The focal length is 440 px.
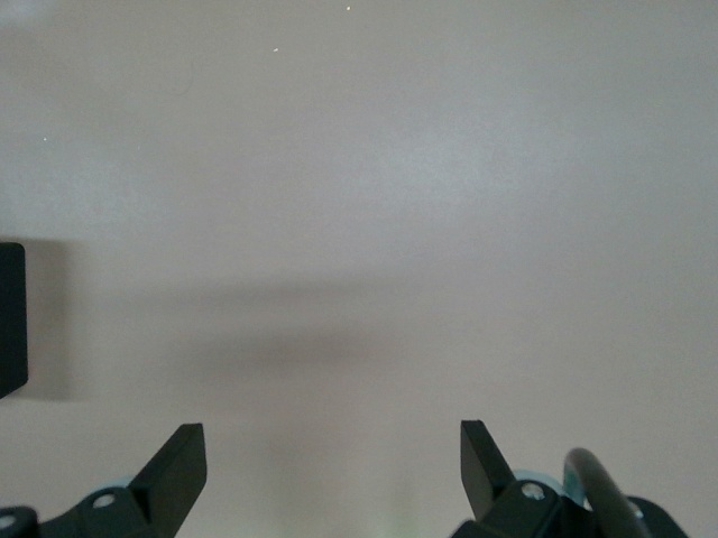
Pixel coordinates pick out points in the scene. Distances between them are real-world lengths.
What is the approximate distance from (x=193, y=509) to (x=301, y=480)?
183 millimetres

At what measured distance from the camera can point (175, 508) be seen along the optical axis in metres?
0.13

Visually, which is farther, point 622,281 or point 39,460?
point 39,460

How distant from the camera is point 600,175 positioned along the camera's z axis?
599mm

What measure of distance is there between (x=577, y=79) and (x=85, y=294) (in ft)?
2.55

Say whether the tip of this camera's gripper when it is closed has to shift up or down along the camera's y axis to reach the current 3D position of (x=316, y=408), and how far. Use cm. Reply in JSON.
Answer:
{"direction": "down", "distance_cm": 15.0}

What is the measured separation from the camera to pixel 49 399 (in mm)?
679

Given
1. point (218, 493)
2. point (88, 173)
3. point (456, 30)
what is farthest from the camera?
point (218, 493)

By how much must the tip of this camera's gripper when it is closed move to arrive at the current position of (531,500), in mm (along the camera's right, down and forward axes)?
(50, -6, -63)

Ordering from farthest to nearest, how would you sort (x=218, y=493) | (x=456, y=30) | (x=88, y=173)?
(x=218, y=493), (x=88, y=173), (x=456, y=30)

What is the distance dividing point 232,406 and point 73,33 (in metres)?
0.59

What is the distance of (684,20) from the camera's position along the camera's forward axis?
1.865ft

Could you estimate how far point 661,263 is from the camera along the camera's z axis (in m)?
0.61

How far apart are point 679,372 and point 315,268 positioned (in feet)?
1.81

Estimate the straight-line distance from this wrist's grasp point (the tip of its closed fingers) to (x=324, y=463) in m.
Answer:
0.56

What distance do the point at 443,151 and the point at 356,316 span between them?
0.27m

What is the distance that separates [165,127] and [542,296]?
1.950ft

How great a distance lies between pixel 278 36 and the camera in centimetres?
59.6

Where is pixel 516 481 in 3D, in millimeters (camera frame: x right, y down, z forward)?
(43, 58, 119)

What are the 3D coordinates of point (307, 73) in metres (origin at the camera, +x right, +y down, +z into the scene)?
(-0.075, -0.275, 0.601)

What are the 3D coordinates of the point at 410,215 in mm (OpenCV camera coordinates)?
(69, -78, 619)

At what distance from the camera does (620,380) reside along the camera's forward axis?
2.079ft

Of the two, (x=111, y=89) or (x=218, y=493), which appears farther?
(x=218, y=493)

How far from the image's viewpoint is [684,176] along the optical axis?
594mm

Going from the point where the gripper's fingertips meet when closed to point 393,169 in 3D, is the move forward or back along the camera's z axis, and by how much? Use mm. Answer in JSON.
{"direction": "forward", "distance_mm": 448}

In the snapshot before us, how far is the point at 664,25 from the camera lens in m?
0.57
